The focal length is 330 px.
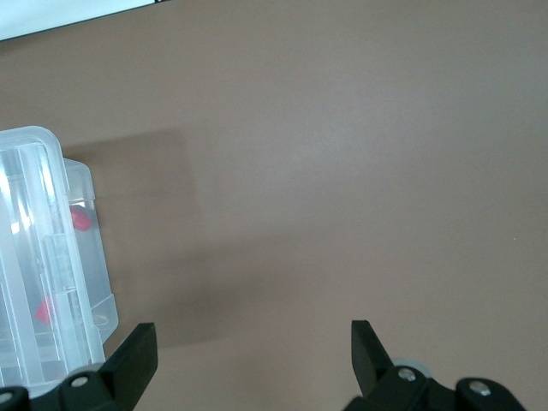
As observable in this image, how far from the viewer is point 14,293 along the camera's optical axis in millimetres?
491

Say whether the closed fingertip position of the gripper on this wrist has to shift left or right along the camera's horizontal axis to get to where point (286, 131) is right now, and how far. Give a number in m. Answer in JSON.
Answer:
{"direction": "right", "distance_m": 0.030}

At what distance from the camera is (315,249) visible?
63.2 cm

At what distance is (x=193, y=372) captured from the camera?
654 millimetres

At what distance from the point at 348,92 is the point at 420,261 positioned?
0.345m

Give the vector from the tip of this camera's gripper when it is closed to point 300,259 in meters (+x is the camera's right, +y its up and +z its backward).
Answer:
(0.056, -0.040, -0.471)

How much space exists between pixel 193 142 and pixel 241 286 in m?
0.290

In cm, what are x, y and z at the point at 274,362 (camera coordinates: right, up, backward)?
(-0.3, -30.7, -65.0)

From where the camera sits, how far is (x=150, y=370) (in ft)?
0.475

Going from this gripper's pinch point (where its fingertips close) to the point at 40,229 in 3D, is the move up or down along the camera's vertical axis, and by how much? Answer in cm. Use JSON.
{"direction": "up", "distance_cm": 2.6}

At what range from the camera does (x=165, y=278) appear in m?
0.643

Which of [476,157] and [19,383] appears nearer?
[19,383]

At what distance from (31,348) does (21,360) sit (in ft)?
0.076

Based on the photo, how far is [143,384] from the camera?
0.443 ft

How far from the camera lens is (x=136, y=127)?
2.043 feet

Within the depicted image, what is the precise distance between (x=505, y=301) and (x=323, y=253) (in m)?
0.364

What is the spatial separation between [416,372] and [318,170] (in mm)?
532

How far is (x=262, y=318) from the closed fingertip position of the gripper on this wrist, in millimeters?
506

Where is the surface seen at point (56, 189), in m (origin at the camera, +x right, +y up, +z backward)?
(-0.310, 0.024, -0.464)

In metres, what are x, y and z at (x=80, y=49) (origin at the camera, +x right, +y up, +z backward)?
(-0.368, 0.296, -0.615)

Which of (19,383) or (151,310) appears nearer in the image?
(19,383)

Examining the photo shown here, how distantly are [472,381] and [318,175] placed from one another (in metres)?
0.535

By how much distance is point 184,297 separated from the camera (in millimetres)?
645

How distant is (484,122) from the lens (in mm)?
607

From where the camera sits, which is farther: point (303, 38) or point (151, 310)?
point (151, 310)
